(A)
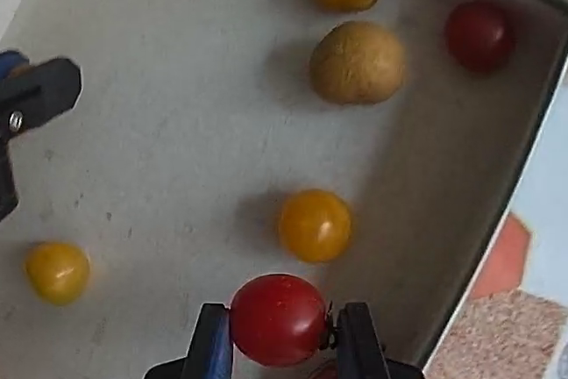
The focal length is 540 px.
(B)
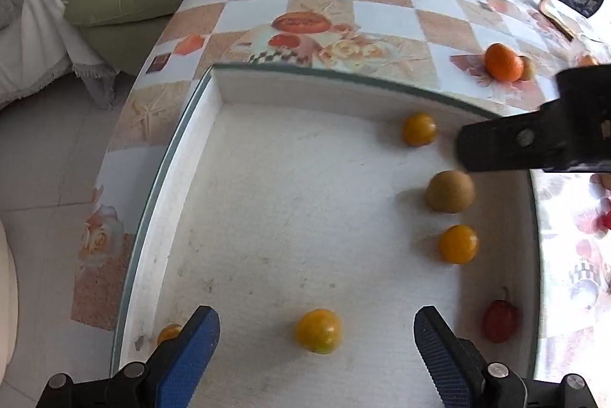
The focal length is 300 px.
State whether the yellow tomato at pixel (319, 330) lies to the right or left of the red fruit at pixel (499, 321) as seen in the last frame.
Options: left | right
left

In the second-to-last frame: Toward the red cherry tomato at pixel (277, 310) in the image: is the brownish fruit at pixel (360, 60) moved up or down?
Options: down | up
down

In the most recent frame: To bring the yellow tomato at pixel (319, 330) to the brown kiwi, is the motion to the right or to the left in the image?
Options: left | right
right

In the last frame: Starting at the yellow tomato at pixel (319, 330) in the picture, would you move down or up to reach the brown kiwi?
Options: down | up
up

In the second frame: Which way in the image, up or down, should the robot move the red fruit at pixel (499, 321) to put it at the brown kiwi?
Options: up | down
up

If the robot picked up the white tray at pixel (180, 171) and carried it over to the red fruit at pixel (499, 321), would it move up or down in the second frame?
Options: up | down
down

